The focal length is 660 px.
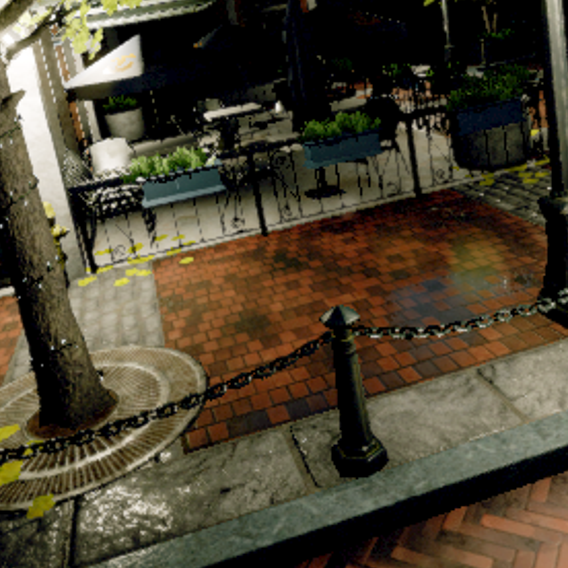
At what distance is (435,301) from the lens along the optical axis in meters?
5.40

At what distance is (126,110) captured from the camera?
55.3 ft

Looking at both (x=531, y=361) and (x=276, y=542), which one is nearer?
(x=276, y=542)

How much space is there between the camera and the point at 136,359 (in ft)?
17.4

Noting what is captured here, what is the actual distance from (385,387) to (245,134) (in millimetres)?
11697

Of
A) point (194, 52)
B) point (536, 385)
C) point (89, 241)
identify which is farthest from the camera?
point (194, 52)

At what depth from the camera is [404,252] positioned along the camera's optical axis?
6500mm

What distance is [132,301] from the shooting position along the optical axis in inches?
256

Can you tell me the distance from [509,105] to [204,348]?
4.88 meters

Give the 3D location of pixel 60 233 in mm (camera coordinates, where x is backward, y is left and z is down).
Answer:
(-6933, 2361, -569)

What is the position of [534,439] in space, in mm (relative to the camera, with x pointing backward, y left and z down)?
(-3641, -1299, 771)

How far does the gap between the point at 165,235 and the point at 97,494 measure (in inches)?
187

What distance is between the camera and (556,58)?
13.3 feet

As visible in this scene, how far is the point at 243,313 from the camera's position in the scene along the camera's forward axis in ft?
19.1

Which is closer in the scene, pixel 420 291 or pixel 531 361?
pixel 531 361

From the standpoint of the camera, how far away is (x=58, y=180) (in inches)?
276

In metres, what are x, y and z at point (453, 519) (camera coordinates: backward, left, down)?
(-3.46, -0.82, 1.10)

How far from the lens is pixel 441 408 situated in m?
4.04

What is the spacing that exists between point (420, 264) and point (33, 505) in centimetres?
377

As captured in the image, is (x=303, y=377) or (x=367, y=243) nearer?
(x=303, y=377)

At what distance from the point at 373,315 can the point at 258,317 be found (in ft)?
3.25

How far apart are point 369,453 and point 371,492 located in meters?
0.21

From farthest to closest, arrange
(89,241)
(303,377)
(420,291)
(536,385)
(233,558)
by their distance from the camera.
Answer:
(89,241) → (420,291) → (303,377) → (536,385) → (233,558)
